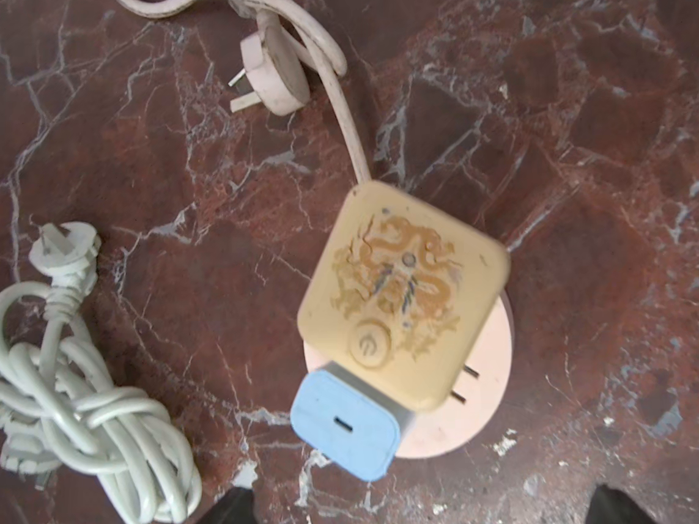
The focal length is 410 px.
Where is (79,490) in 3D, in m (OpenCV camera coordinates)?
(-0.182, 0.148, 0.320)

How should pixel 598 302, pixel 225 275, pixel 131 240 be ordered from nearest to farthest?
pixel 598 302 < pixel 225 275 < pixel 131 240

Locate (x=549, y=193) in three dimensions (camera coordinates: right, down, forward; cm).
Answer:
(9.7, -3.1, 18.7)

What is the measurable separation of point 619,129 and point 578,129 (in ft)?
0.059

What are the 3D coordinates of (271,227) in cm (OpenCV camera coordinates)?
(-4.2, -1.9, 25.0)

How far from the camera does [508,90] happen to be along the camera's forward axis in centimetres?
19.3

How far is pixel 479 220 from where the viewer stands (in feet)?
0.660

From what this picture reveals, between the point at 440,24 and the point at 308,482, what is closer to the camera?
the point at 440,24

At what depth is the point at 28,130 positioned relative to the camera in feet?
1.066

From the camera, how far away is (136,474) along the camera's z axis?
0.782 ft

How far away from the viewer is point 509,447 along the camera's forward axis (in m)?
0.199

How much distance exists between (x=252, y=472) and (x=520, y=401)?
166 mm

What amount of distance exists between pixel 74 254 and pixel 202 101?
11.4 cm

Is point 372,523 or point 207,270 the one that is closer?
point 372,523

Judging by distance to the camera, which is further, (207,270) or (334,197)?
(207,270)

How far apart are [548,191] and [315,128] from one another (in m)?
0.129

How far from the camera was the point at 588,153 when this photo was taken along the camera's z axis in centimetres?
17.9

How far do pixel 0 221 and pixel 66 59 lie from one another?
0.118 m

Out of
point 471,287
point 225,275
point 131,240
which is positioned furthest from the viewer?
point 131,240

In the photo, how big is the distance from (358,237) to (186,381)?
0.639ft

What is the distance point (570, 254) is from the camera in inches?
7.22

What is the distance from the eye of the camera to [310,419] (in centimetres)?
16.3

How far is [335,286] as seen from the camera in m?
0.137
